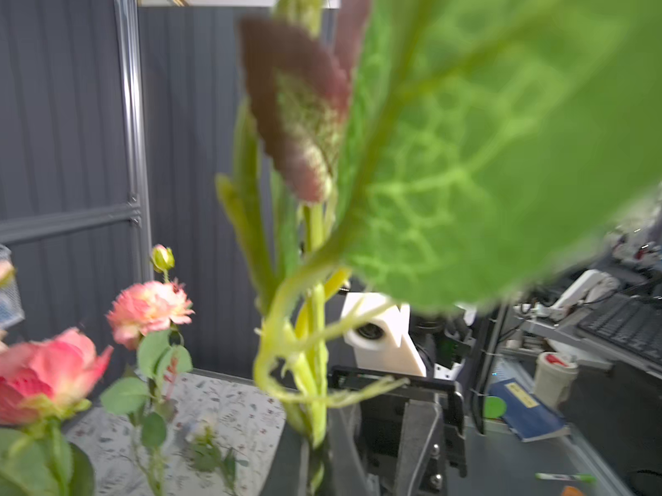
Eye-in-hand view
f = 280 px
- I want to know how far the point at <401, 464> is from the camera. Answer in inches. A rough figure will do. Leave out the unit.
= 6
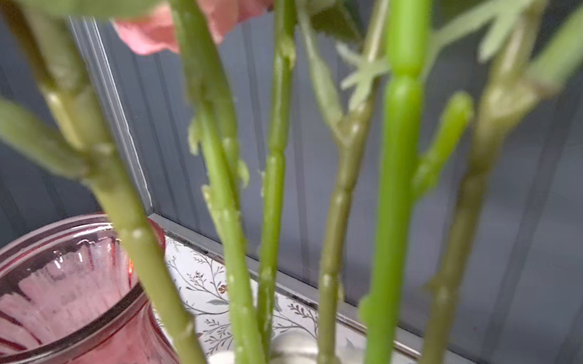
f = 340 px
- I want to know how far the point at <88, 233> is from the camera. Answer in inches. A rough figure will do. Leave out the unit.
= 8
